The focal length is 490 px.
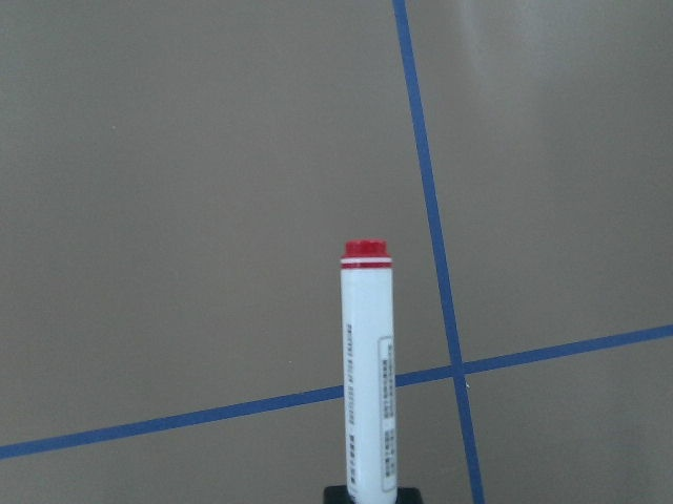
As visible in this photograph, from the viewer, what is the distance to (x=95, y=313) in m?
0.393

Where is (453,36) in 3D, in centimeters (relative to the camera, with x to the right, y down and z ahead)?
(10.1, -18.8, 42.0)

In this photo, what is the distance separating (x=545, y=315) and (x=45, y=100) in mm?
453

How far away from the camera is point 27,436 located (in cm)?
38.8

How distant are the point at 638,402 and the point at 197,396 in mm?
382

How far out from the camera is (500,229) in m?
0.421

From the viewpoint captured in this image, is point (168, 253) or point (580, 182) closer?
point (168, 253)

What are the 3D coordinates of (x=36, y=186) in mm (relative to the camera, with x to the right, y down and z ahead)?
(-241, -54, 390)

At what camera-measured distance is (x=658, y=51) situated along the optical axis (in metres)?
0.435

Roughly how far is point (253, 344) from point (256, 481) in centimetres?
11.3

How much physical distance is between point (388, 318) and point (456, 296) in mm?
292

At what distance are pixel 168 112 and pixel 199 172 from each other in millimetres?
55

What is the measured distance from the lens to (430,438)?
1.360 feet

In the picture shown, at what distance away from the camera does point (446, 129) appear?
0.418 metres

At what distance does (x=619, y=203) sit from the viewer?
43.0 centimetres

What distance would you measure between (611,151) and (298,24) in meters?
0.294

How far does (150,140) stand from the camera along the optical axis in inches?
15.67

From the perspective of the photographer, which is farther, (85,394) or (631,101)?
(631,101)

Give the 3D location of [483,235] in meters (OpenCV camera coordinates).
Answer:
(0.126, -0.016, 0.420)

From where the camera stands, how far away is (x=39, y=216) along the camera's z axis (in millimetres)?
390

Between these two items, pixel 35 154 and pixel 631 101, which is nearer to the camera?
pixel 35 154
